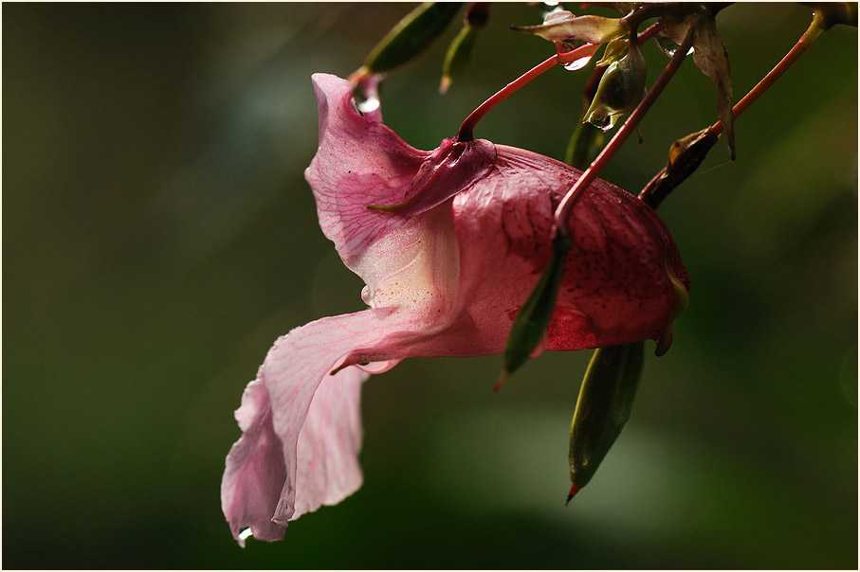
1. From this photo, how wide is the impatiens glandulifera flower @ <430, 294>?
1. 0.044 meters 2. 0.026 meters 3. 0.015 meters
2
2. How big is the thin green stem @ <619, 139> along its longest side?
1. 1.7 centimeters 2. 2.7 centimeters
1
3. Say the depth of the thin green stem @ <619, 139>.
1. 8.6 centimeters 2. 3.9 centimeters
1
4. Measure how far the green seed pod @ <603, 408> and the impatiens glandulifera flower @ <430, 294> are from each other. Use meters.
0.017 meters.
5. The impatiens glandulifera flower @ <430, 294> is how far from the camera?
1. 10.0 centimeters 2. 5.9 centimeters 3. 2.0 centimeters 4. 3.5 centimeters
1
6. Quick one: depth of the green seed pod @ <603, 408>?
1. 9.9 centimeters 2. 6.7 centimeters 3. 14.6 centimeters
1
